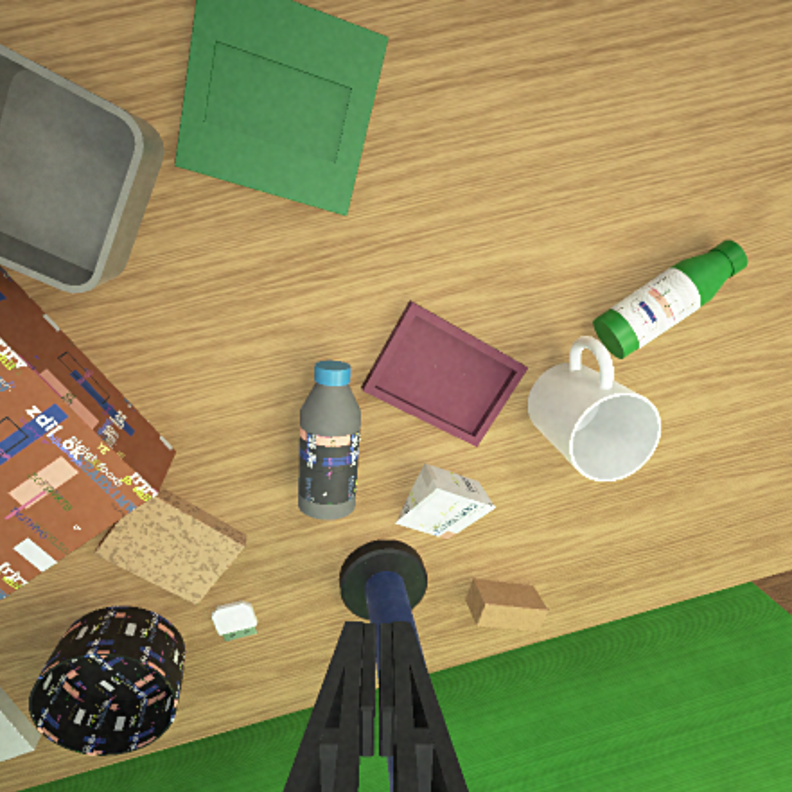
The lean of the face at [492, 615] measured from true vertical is 88°.
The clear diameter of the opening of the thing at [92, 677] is 5 inches.
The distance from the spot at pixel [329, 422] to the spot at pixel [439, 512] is 6 inches.
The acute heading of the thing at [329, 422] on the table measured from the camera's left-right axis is 85°.
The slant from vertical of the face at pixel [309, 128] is 90°.
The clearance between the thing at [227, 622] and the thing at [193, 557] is 1 inch.
